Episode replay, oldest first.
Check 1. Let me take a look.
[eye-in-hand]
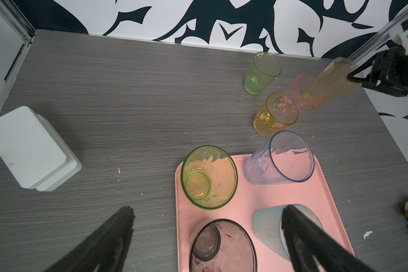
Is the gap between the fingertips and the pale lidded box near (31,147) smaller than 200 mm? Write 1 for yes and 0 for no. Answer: 0
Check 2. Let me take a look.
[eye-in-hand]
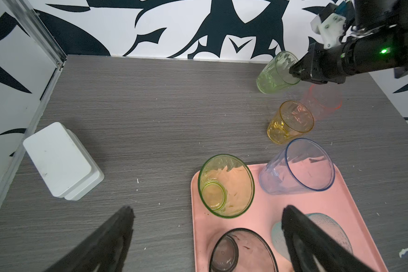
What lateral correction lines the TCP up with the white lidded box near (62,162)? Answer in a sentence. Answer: That's 267 mm left.
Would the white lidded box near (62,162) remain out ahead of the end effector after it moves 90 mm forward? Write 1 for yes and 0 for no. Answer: 1
